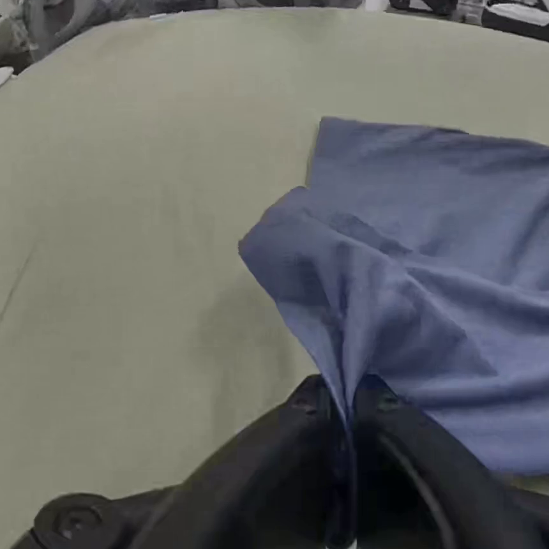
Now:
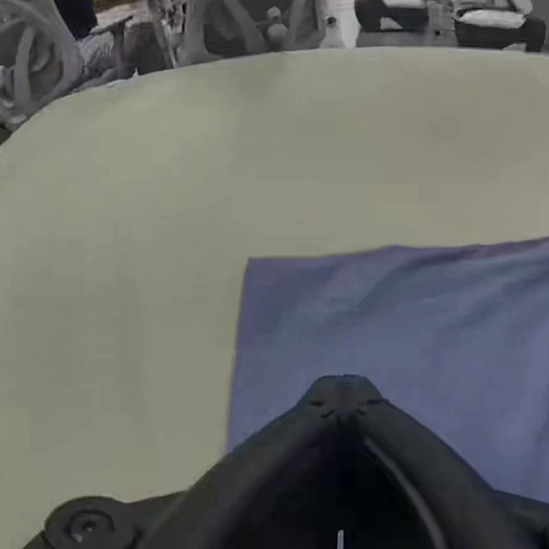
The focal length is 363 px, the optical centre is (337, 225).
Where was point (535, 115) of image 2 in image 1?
out of view
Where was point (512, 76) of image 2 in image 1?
[536, 56]
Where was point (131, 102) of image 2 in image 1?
[184, 31]
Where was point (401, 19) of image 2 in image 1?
[430, 1]
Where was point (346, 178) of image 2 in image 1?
[393, 104]
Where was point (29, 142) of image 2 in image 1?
[71, 59]
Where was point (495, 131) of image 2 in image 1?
[515, 93]
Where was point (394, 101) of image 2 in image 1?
[431, 59]
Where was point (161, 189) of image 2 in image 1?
[228, 94]
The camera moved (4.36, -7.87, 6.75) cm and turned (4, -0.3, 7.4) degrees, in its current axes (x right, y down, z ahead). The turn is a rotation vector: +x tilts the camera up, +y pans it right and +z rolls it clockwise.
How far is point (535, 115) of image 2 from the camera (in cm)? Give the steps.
In image 1: out of view, so can't triangulate
Depth ≈ 48.8 cm
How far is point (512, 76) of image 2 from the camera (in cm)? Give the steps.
In image 1: (536, 56)
Lens distortion: too large to triangulate
Depth ≈ 63.6 cm
